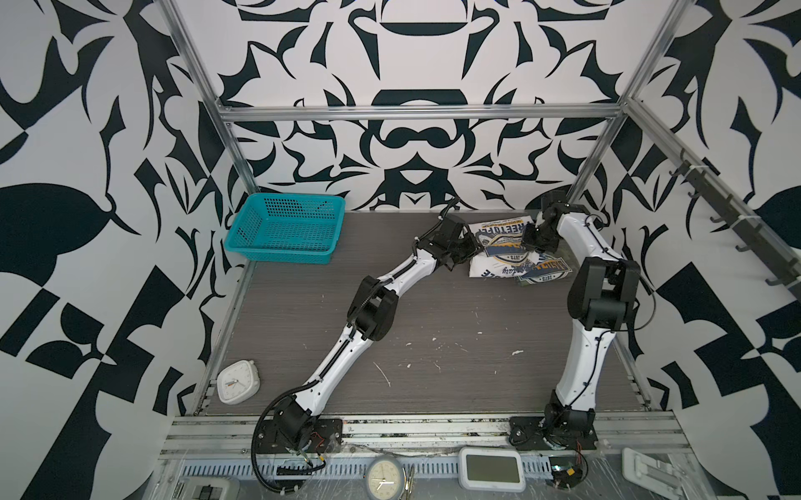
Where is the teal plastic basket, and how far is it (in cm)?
(289, 228), 118.4 cm
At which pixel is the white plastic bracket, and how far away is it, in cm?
(633, 462), 70.3 cm
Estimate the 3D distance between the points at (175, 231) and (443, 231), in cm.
68.9
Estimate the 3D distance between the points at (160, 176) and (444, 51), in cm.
77.2
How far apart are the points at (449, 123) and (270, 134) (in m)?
0.581
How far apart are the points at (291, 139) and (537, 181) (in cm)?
88.9
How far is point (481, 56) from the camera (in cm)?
84.9
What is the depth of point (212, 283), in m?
0.953
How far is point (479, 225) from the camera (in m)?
1.085
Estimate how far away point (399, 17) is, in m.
0.783
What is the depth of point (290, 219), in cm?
119.1
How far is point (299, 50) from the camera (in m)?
0.831
